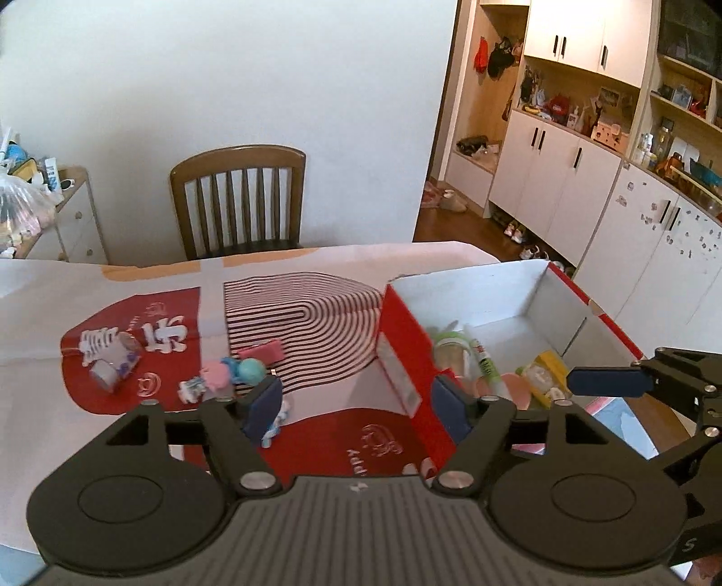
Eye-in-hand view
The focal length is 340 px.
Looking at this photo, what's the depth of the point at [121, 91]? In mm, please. Roughly 679 millimetres
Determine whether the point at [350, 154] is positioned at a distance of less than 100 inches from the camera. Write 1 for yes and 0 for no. 1
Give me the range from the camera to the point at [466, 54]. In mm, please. Roughly 2186 millimetres
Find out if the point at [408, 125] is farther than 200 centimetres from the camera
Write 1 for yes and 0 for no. 0
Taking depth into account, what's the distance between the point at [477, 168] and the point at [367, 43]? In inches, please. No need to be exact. Roughly 76 inches
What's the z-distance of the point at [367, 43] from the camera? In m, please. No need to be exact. Roughly 0.87 metres
